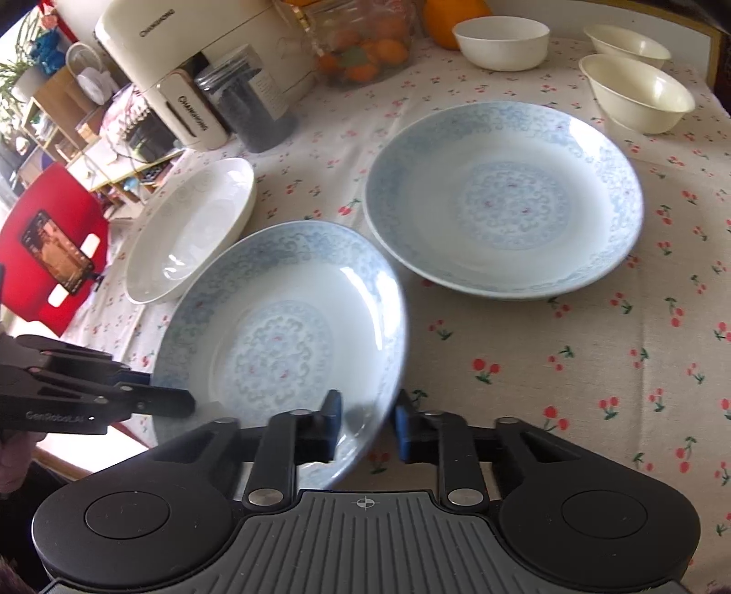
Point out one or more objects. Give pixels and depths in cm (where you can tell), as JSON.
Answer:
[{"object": "cream appliance", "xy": [151, 55]}, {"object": "blue-patterned plate", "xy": [283, 338], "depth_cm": 18.4}, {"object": "red chair", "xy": [50, 241]}, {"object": "white bowl", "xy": [502, 44], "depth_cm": 23.6}, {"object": "leaf design", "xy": [638, 458], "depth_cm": 11.2}, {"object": "dark jar", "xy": [256, 100], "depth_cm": 29.5}]

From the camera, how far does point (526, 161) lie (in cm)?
20.6

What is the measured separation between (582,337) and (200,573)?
0.588 ft

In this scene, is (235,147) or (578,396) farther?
(235,147)

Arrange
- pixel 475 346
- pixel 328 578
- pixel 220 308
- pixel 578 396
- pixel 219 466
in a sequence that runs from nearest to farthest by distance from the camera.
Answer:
1. pixel 328 578
2. pixel 219 466
3. pixel 578 396
4. pixel 475 346
5. pixel 220 308

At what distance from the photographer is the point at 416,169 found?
0.750 feet

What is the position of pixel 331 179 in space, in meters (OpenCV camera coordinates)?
(-0.030, -0.114, 0.271)

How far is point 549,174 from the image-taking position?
0.195m

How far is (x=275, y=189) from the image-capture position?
0.970 ft

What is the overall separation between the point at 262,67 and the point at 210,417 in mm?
342

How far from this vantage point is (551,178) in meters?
0.193

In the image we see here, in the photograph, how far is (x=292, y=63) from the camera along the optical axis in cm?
33.0

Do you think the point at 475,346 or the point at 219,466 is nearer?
the point at 219,466

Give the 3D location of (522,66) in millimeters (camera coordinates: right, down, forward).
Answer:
(165, -263, 261)

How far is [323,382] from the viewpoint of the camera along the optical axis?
0.533ft

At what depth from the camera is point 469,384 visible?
0.525 ft

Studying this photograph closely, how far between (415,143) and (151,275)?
0.280m

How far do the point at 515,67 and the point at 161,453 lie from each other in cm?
41.1
